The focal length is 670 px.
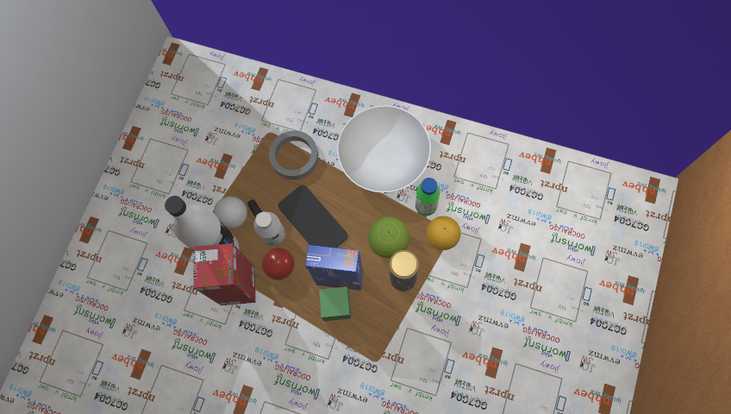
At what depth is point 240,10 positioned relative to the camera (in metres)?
2.393

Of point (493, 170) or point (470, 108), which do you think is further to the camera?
point (470, 108)

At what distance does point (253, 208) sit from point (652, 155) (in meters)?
1.418

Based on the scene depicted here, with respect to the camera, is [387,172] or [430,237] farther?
[387,172]

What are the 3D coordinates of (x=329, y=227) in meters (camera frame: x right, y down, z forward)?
(-0.073, 0.041, 1.356)

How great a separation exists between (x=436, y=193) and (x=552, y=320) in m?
0.335

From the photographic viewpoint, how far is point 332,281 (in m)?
1.269

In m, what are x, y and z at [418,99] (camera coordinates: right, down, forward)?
(0.180, -0.364, 2.257)

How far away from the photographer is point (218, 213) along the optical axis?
4.330ft

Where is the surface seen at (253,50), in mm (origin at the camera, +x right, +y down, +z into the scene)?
(-393, -551, 2342)

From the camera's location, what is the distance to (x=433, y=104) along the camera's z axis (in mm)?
2249

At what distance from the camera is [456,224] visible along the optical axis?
1301mm

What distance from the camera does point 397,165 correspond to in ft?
4.577

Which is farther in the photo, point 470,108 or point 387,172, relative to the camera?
point 470,108

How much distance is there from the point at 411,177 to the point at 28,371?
849 millimetres

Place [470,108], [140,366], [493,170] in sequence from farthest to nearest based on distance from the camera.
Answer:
[470,108] → [493,170] → [140,366]

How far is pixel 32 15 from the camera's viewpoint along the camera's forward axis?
42.35 inches

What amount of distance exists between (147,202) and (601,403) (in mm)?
985

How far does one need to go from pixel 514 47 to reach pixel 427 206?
3.958 feet

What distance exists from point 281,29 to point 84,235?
48.42 inches

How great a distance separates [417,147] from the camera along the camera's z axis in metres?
1.385

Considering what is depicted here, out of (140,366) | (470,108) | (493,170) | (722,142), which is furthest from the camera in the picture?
(470,108)

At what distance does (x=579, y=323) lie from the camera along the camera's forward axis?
1.285 m
